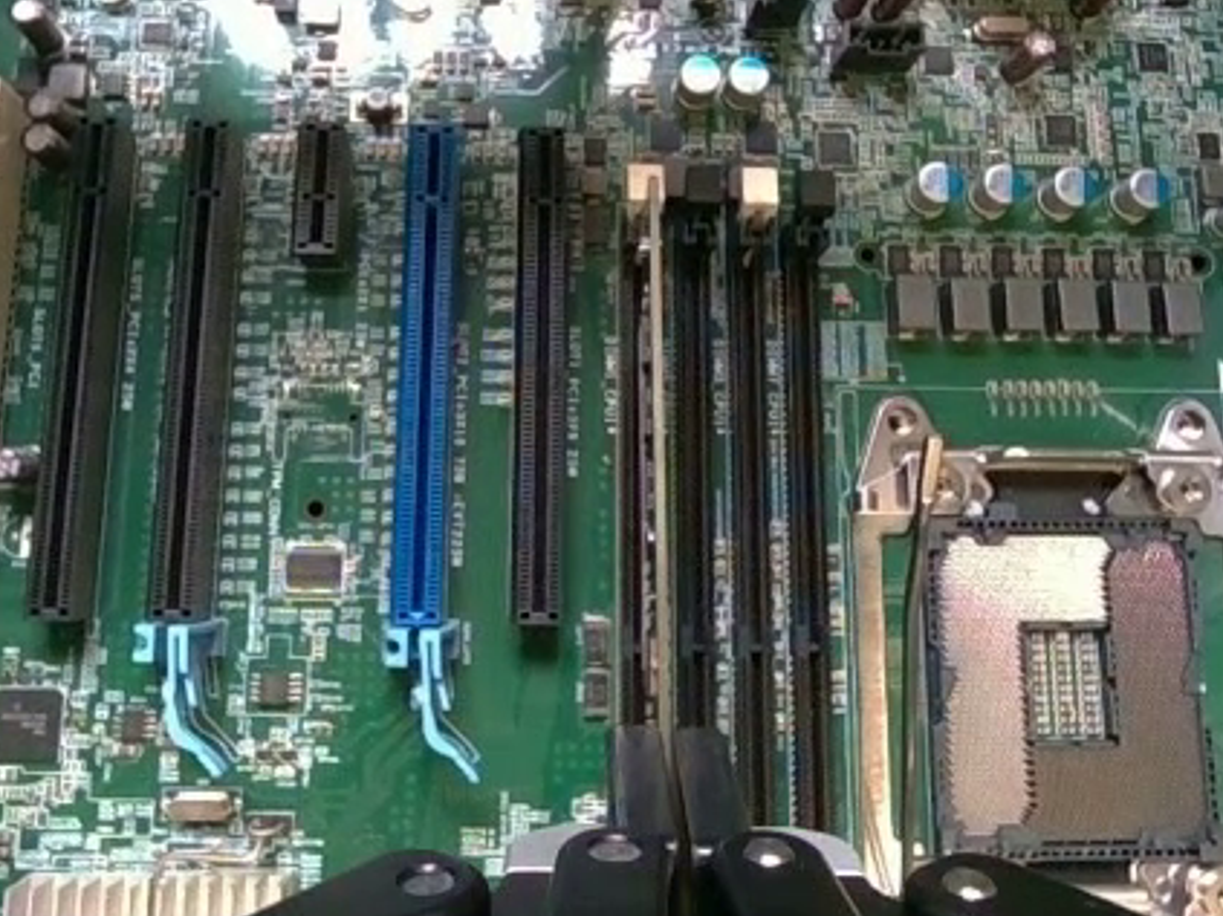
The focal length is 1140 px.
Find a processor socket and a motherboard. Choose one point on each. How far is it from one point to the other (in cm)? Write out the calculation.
Processor socket: pixel (1074, 680), depth ≈ 20.3 cm
Motherboard: pixel (296, 582), depth ≈ 20.1 cm
Gap in the image plane ≈ 14.0 cm
Depth gap = 20.3 - 20.1 = 0.2 cm
Straight-line distance = sqrt(gap in the image plane^2 + depth gap^2) = sqrt(14.0^2 + 0.2^2) = 14.0 cm
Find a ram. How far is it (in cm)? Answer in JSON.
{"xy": [646, 463], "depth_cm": 20.8}
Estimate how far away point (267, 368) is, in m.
0.209
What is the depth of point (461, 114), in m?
0.221
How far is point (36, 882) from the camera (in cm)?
18.2
